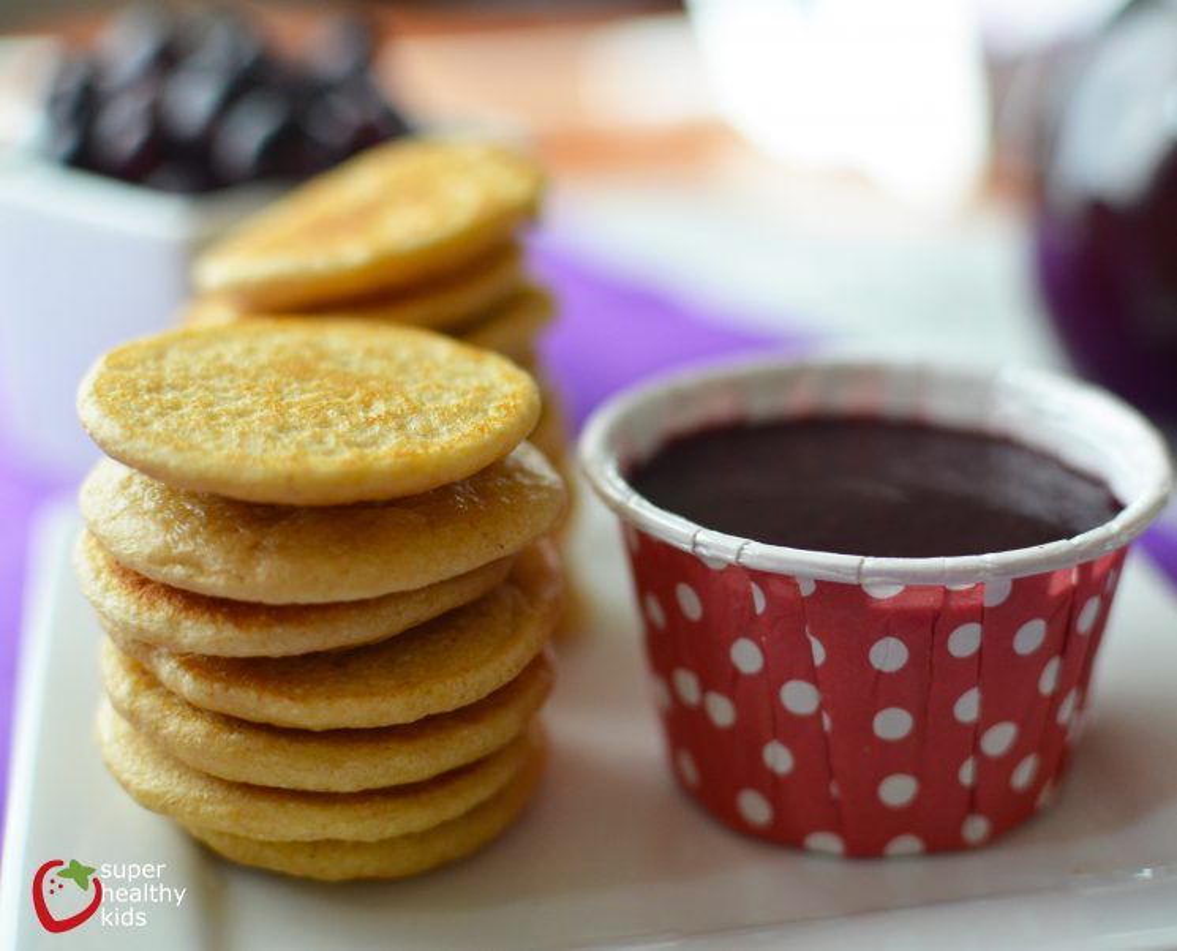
What's the depth of the fluted paper cup in this frame?
[A] 46.5 cm [B] 25.0 cm
-> B
Taking the point at (289,623) as the closer one, how much farther is the point at (752,460)?
[A] 5.1 cm [B] 14.6 cm [C] 8.6 cm [D] 24.6 cm
-> A
Guess how far the point at (553,782) is from the lens.
[A] 11.4 cm [B] 27.7 cm [C] 17.8 cm
-> B
How much further from the lens than the mini pancake near (321,534) is the point at (988,479)?
[A] 11.1 cm [B] 6.9 cm [C] 4.2 cm [D] 2.6 cm
-> C
How long would a straight line from the mini pancake near (321,534) to the point at (289,623) be?
[A] 1.0 cm [B] 2.1 cm [C] 4.7 cm
-> A
Kindly provide the distance between the fluted paper cup near (874,634) and the point at (752,460).
[A] 4.5 cm [B] 2.7 cm [C] 1.6 cm [D] 7.6 cm
-> A
